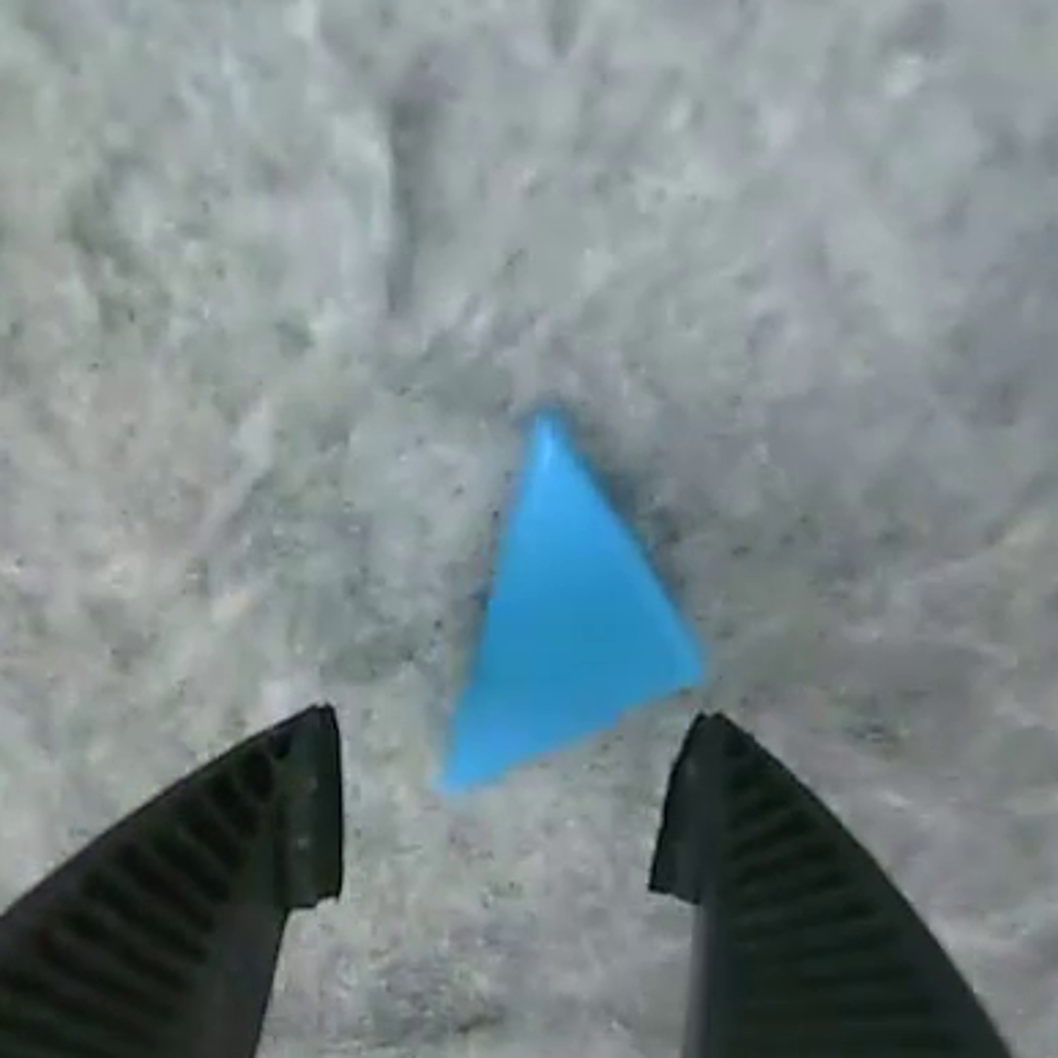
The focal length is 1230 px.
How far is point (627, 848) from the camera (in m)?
0.156
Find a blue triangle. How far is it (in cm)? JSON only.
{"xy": [567, 621], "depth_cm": 13.7}
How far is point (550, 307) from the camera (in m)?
0.124
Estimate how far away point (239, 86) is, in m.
0.116
